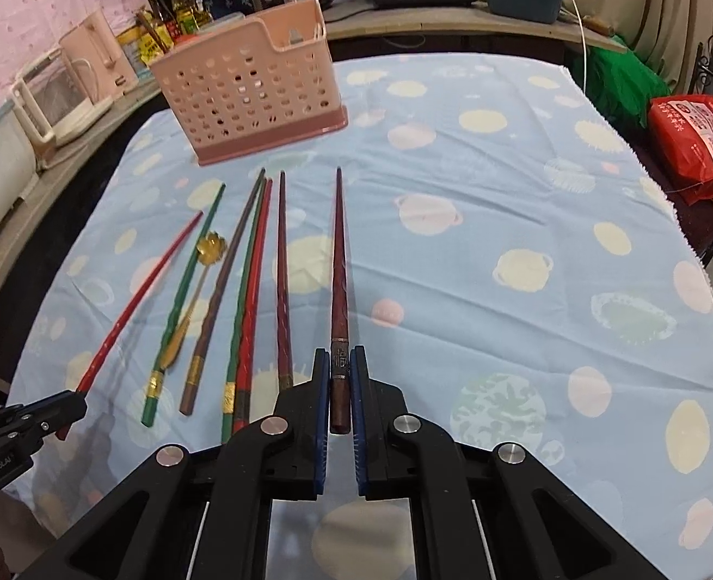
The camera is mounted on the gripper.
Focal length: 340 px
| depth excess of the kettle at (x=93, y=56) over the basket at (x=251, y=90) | 6 in. |
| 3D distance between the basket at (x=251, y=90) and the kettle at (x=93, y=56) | 24 in. |
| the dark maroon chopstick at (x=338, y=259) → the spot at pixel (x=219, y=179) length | 8 in. |
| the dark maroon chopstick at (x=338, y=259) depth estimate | 9 in. |
